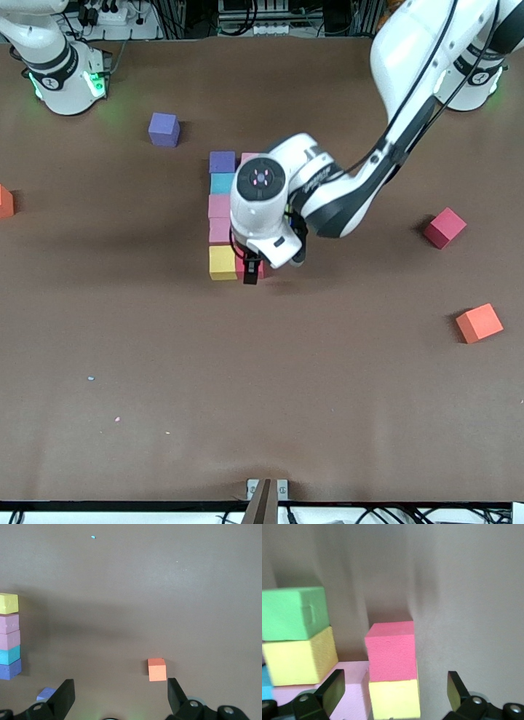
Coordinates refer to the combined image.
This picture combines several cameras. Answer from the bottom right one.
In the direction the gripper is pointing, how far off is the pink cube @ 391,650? Approximately 0.029 meters.
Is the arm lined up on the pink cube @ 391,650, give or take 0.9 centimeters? No.
